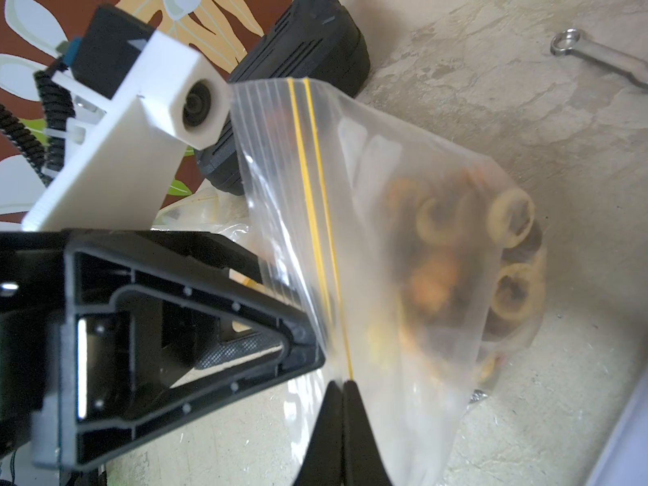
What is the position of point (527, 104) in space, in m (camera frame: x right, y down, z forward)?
(0.167, -0.105, 0.213)

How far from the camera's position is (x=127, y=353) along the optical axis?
91 millimetres

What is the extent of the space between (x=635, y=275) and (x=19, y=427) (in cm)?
28.1

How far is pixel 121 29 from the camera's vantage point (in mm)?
105

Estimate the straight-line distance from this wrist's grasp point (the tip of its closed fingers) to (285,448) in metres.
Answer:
0.192

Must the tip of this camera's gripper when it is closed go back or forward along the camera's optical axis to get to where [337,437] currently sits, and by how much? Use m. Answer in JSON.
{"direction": "back", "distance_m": 0.026}

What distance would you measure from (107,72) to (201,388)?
11.3cm

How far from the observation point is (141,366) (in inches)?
3.70

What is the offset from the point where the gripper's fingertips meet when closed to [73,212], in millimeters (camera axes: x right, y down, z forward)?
(-98, -61, 11)

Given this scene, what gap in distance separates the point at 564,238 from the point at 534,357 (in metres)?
0.076

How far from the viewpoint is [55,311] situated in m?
0.089

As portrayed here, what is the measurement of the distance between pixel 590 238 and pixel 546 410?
0.341 ft

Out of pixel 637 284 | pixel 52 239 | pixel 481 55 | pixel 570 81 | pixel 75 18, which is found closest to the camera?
pixel 52 239

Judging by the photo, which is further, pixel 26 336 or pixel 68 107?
pixel 68 107

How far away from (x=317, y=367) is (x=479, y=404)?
141 mm

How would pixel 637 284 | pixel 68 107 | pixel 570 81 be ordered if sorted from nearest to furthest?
1. pixel 68 107
2. pixel 637 284
3. pixel 570 81

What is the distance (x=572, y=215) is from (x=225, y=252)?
222mm

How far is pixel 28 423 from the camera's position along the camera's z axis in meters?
0.086

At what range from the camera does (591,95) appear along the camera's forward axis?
0.623ft

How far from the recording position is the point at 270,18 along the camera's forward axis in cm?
46.1

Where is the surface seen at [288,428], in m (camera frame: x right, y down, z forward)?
(-0.030, 0.151, 0.241)

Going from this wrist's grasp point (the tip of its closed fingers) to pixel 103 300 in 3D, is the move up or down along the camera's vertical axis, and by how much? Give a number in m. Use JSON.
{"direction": "up", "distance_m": 0.035}

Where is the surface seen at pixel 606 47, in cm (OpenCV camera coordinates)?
(21.1, -13.5, 19.0)

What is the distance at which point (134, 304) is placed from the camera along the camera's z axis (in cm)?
8.9

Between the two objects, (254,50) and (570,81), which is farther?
(254,50)

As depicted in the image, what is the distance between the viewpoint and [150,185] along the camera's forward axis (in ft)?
0.413

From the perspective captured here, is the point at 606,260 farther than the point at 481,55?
No
